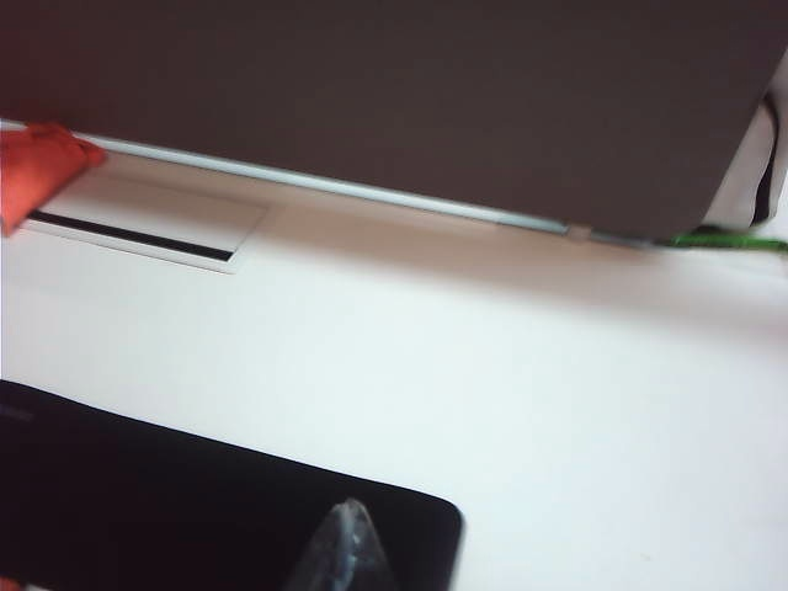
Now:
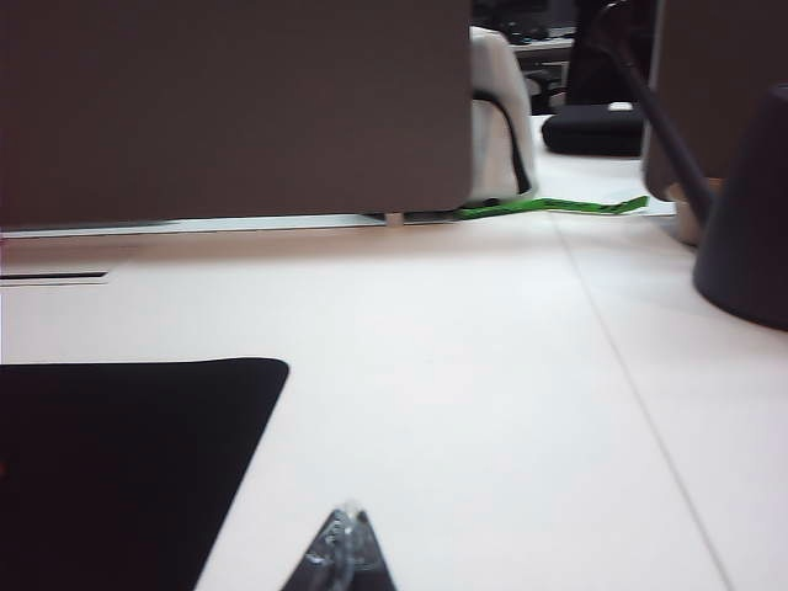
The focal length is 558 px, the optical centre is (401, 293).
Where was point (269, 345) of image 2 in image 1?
[437, 464]
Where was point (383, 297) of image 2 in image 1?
[577, 397]
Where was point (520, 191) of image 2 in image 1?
[753, 222]
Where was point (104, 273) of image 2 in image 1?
[230, 254]
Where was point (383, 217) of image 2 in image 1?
[565, 224]
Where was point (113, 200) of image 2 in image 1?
[239, 139]
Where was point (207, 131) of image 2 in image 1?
[371, 85]
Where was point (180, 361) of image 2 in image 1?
[331, 468]
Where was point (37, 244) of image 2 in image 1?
[146, 172]
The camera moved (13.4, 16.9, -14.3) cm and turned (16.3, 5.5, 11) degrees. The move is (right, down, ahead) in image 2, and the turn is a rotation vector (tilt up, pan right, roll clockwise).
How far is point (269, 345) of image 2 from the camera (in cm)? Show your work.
Same point in image 1: (437, 464)
Lens distortion: small
Corrected for the turn = (437, 464) rotated by (-16.3, -5.5, -11) degrees = (438, 651)
Parallax in y = 651 − 345 = 306 px
Pixels from centre = 651 − 293 = 358 px
Depth = (focal length × move down − pixels from centre × move ahead) / parallax = (558 × 16.9 − 358 × (-14.3)) / 306 = (9430.2 − (-5119.4)) / 306 = 14549.6 / 306 = 47.5 cm
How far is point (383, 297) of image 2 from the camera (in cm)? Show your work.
Same point in image 1: (577, 397)
Lens distortion: small
Corrected for the turn = (577, 397) rotated by (-16.3, -5.5, -11) degrees = (566, 534)
Parallax in y = 534 − 297 = 237 px
Pixels from centre = 534 − 293 = 241 px
Depth = (focal length × move down − pixels from centre × move ahead) / parallax = (558 × 16.9 − 241 × (-14.3)) / 237 = (9430.2 − (-3446.3)) / 237 = 12876.5 / 237 = 54.3 cm
